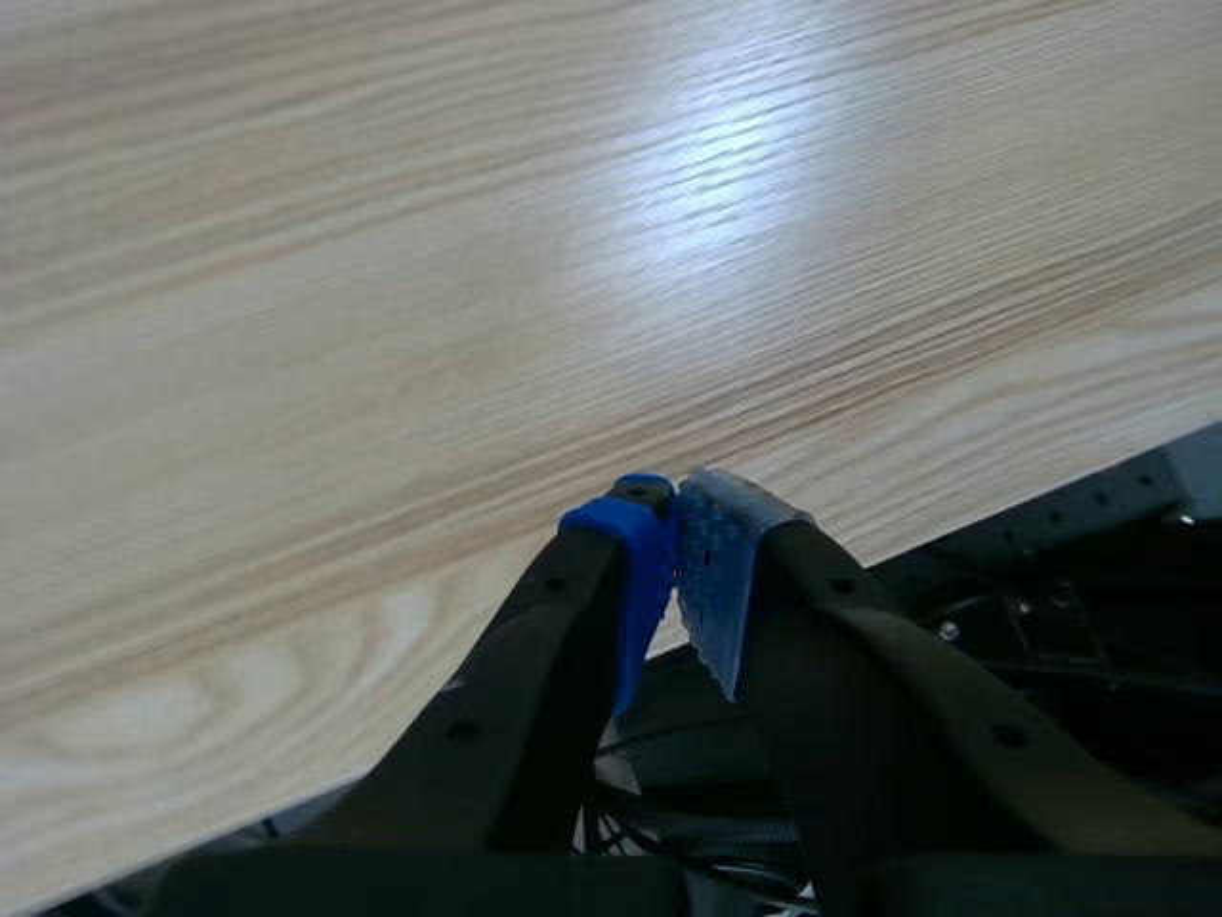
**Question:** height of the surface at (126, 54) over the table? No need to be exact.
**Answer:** around 0 cm

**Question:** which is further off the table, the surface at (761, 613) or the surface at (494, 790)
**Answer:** the surface at (494, 790)

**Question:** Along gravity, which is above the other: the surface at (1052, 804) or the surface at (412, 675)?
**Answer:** the surface at (1052, 804)

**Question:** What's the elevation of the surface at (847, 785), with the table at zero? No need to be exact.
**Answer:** around 9 cm

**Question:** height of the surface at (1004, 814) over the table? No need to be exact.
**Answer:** around 12 cm

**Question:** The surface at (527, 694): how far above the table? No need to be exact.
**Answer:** around 10 cm

